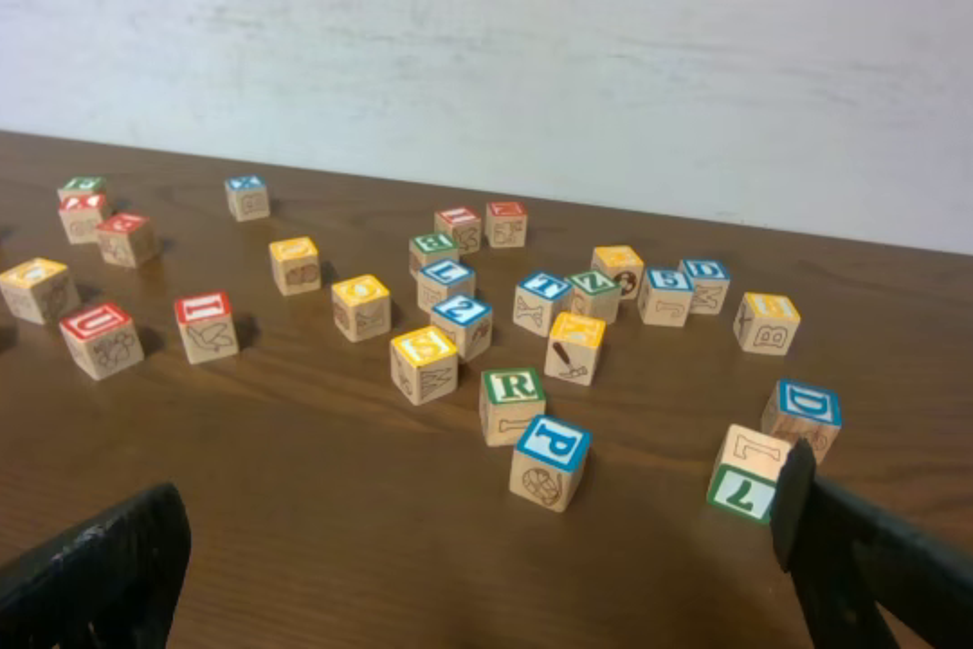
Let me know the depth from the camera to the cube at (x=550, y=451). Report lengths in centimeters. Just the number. 27.7
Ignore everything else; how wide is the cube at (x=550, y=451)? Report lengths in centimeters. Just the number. 3.3
